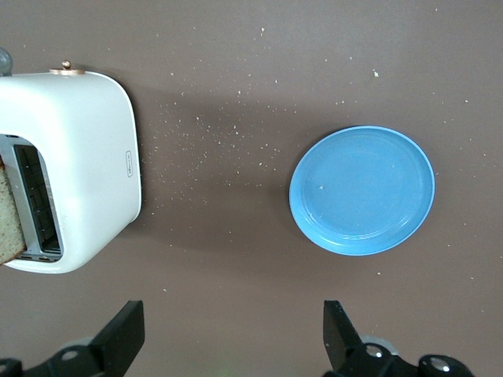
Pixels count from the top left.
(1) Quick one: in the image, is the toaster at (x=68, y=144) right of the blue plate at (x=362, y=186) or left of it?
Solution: left
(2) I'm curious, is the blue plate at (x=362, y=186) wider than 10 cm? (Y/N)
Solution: Y
